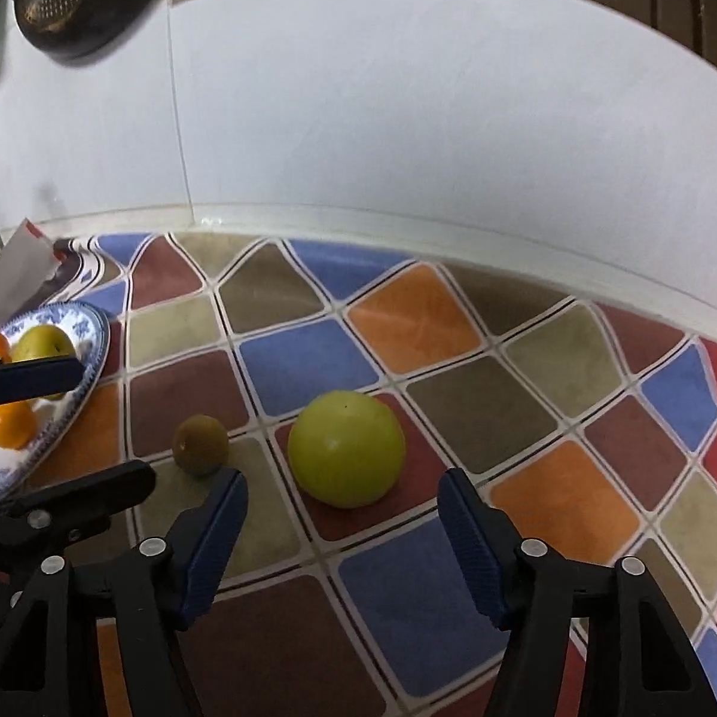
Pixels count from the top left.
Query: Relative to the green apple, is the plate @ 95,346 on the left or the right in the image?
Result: Left
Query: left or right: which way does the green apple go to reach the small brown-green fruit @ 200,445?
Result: Left
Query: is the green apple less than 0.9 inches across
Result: No
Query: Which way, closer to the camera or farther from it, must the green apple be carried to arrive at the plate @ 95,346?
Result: Farther
